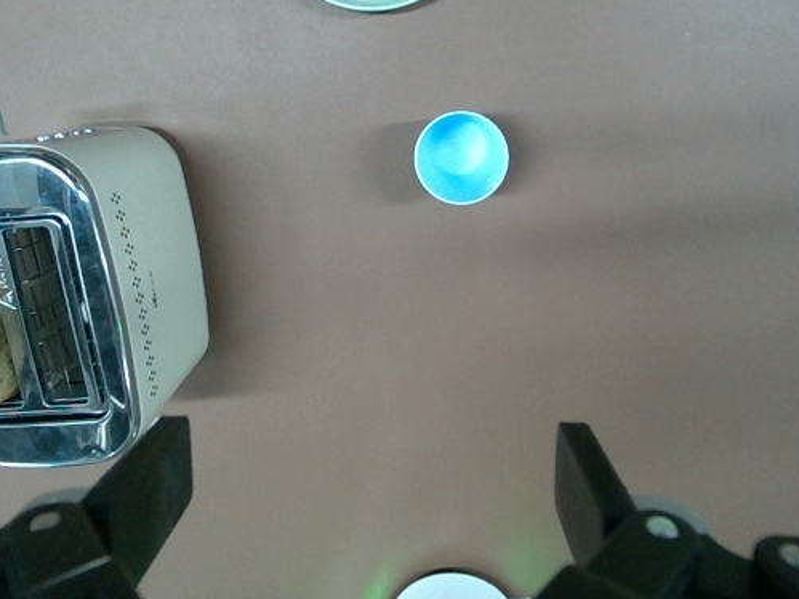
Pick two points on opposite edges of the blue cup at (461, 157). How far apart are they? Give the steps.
Real size ≈ 8.1 cm
Edge pixels: (461, 111), (461, 204)
Apparent size = 204 − 111 = 93 px
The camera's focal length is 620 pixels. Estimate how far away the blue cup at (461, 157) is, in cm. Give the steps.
Depth = focal length × real size / apparent size = 620 × 8.1 / 93 = 54.0 cm
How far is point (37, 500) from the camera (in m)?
0.697
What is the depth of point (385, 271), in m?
0.621
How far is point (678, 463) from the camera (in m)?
0.657
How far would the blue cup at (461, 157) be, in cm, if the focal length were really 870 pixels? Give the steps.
Depth = focal length × real size / apparent size = 870 × 8.1 / 93 = 75.8 cm
